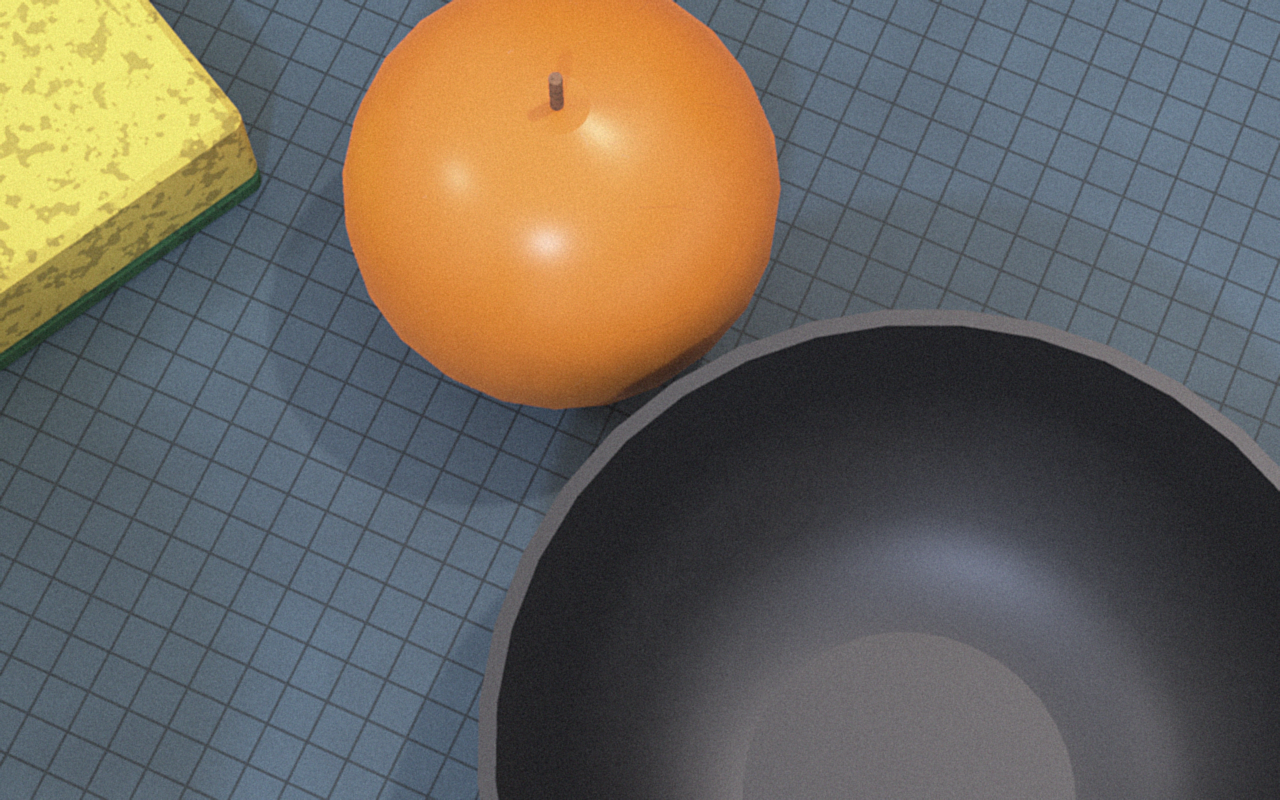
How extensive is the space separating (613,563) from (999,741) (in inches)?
3.23

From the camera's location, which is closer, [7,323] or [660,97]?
[660,97]

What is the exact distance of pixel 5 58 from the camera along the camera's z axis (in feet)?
1.588

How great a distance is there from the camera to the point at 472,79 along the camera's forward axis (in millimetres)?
438

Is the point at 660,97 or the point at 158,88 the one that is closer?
the point at 660,97

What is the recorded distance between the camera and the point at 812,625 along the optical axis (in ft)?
1.564

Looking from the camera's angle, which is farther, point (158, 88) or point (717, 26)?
point (717, 26)

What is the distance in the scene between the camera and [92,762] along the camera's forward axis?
47.2cm

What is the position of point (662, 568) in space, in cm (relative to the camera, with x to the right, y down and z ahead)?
(0.4, 3.1, 46.3)

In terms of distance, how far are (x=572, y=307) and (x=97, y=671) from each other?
0.399 feet

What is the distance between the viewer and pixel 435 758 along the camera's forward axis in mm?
473

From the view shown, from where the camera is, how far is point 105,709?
0.476 meters

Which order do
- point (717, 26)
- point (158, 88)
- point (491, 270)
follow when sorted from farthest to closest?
point (717, 26) → point (158, 88) → point (491, 270)

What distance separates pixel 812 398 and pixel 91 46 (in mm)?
156

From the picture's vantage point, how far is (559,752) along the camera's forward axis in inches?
17.51

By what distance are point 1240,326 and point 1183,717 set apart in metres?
0.086

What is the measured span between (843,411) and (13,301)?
0.159 m

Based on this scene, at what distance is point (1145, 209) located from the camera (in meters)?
0.510

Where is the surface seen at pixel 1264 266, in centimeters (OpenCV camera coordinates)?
(12.6, -2.7, 50.6)

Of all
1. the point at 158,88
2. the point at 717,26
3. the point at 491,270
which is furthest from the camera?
the point at 717,26

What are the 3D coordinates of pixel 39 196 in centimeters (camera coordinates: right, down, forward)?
(-11.4, -3.9, 47.5)

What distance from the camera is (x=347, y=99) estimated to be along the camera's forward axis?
51.7 cm
